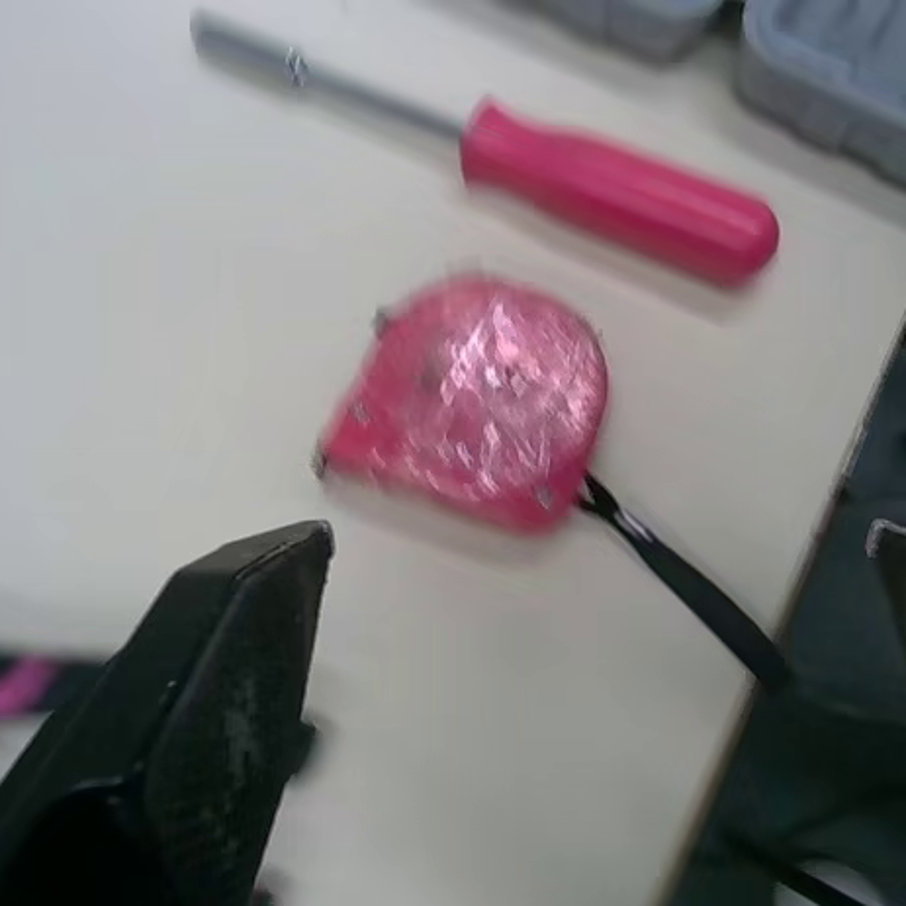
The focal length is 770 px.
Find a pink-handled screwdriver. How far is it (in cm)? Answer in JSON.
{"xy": [693, 224], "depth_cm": 20.1}
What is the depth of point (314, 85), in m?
0.230
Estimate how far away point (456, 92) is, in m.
0.232
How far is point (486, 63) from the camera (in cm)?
23.4
